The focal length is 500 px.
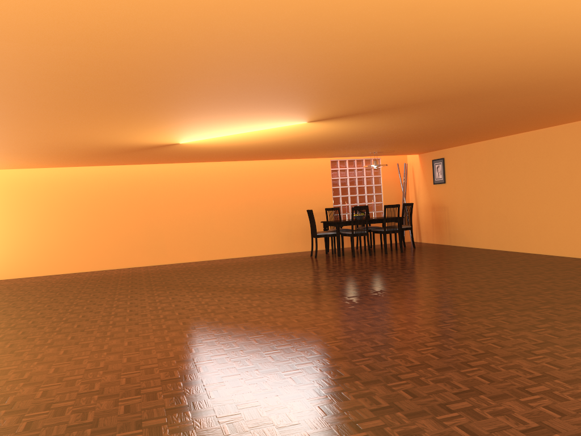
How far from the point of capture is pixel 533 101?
462 centimetres

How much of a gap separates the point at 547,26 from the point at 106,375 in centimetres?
301

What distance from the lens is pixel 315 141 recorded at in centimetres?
663

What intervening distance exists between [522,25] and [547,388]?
5.67ft

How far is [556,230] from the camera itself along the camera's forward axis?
6.69 metres

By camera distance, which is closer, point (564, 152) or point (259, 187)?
point (564, 152)

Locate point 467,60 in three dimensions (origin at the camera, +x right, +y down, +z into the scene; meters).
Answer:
(1.07, -0.95, 3.05)

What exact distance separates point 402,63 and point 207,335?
2.28 meters

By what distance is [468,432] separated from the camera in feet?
6.32

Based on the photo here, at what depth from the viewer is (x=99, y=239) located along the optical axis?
27.8 ft

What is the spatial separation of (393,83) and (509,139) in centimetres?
461

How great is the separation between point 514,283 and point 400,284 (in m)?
1.10

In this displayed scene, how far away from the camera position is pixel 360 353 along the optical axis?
300 centimetres

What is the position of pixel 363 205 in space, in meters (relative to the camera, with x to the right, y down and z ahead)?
(1.36, -0.23, 9.37)

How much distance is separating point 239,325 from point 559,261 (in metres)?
4.33

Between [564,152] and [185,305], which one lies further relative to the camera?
[564,152]

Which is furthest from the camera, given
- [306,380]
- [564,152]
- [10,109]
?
[564,152]

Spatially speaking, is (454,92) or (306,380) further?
(454,92)

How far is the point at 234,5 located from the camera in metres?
2.00

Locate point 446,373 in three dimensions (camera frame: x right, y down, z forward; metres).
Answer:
(0.80, 0.80, 2.57)

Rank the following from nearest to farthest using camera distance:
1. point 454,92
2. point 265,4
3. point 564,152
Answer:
point 265,4 < point 454,92 < point 564,152

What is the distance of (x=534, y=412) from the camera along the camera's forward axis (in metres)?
2.06

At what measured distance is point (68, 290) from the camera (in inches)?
251
